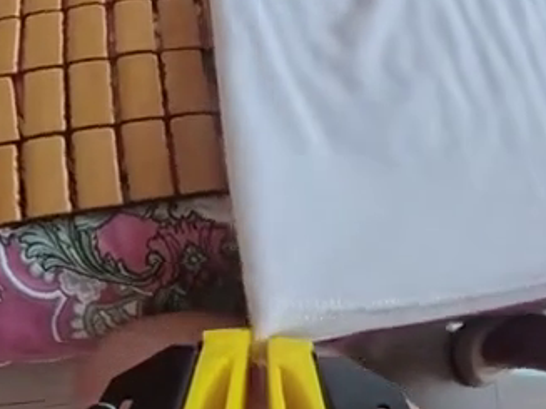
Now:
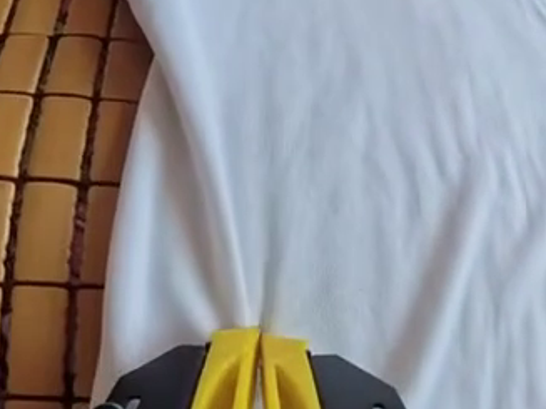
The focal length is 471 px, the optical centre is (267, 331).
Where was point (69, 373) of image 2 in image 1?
out of view
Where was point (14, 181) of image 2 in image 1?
out of view
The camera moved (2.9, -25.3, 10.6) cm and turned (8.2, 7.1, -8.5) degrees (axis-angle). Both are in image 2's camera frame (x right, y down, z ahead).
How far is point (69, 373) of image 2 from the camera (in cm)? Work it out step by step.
In image 1: out of view, so can't triangulate
Depth by eye ≈ 17.7 cm
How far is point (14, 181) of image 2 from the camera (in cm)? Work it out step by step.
In image 1: out of view, so can't triangulate
Depth by eye ≈ 18.0 cm
